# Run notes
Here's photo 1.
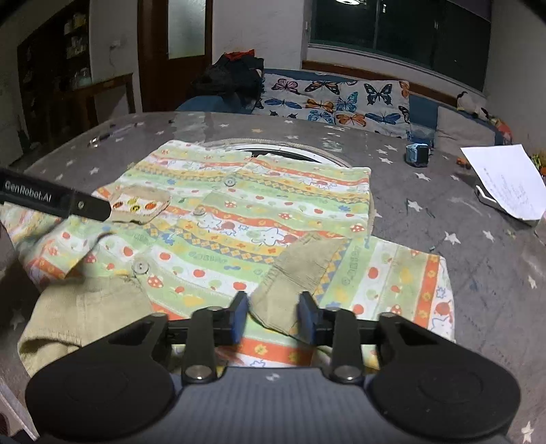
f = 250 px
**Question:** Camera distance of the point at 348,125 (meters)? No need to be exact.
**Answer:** Approx. 1.7 metres.

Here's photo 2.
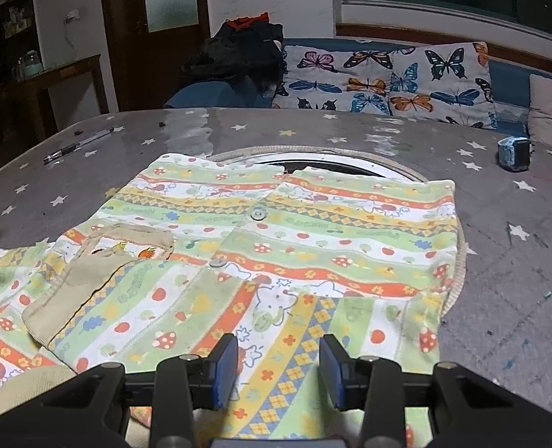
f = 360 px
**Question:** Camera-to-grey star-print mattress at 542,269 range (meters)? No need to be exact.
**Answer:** Approx. 0.2 metres.

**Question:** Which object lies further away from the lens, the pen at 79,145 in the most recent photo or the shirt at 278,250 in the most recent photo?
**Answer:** The pen.

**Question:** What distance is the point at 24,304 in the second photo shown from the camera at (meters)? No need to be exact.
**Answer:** Approx. 0.2 metres.

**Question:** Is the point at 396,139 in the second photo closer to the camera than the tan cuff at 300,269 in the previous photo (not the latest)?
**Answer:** No.

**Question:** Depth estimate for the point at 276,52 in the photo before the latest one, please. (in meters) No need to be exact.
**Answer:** Approx. 1.7 metres.

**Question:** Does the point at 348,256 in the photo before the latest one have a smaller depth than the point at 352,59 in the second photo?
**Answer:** Yes.

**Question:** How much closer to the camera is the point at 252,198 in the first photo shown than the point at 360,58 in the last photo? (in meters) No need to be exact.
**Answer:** 1.4 metres.

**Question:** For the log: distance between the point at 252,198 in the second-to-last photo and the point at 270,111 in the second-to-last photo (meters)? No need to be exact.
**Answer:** Approx. 1.7 metres.

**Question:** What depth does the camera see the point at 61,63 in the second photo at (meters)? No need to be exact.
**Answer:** Approx. 2.4 metres.

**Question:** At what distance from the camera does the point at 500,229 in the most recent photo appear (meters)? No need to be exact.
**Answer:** Approx. 0.3 metres.

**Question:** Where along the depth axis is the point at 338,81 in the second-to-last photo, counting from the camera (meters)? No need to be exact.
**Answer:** Approx. 1.6 metres.

